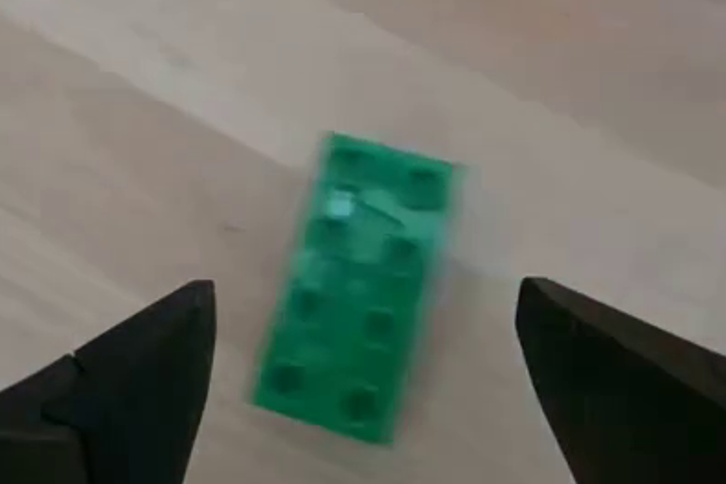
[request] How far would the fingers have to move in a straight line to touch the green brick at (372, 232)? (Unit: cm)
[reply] Approx. 3.6 cm.
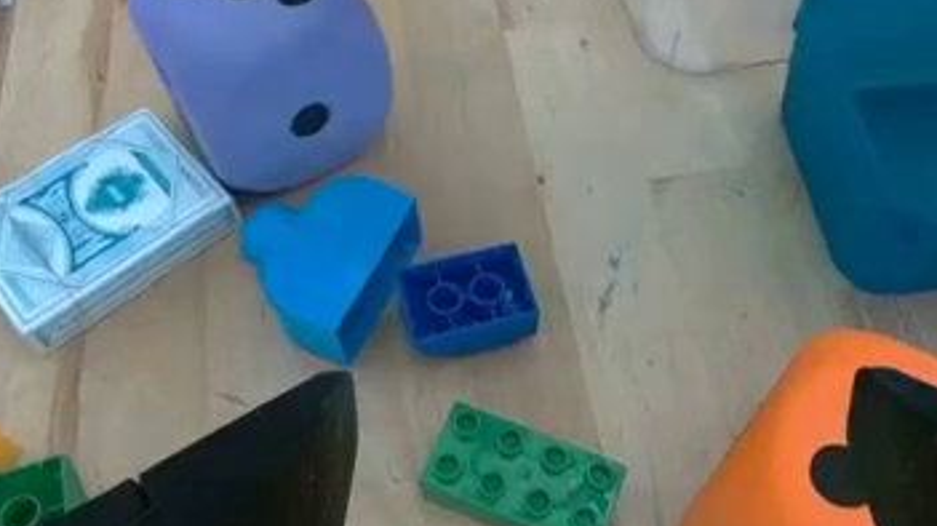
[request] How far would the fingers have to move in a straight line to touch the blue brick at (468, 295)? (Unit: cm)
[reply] Approx. 21.2 cm.
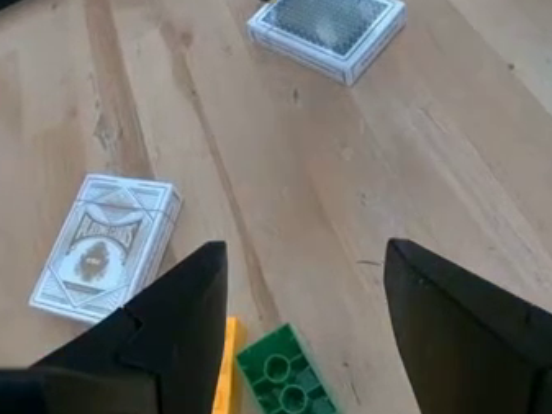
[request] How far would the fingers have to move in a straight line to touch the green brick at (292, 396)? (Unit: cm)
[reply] Approx. 16.5 cm.
